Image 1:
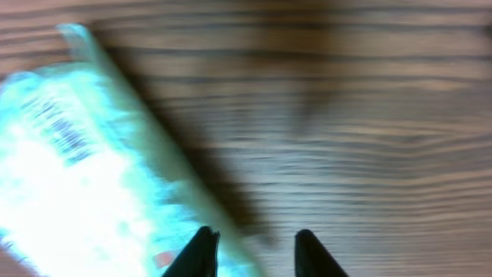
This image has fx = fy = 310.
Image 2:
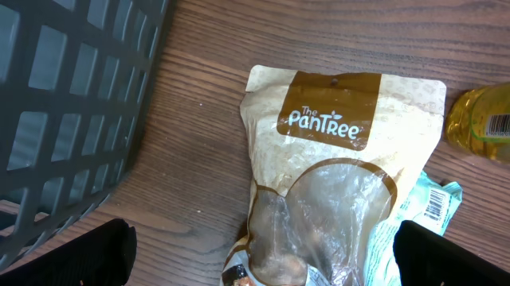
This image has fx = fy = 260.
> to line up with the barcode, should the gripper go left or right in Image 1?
left
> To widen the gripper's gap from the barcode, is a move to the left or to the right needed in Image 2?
left
